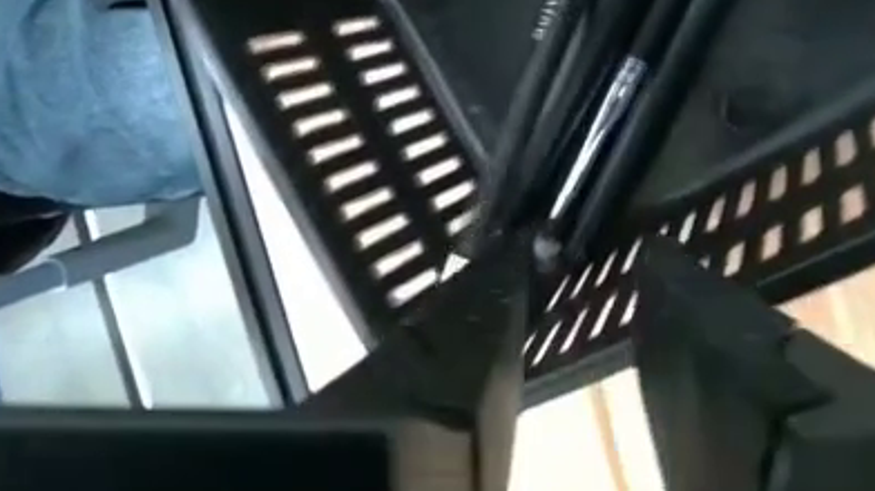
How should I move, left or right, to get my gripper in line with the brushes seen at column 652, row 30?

For the brushes seen at column 652, row 30, it's right.

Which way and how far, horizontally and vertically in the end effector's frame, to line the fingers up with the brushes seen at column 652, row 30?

The gripper should go 0.019 m to the right and 0.025 m up.

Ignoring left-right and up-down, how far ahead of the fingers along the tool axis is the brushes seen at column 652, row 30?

That'd be 0.052 m.

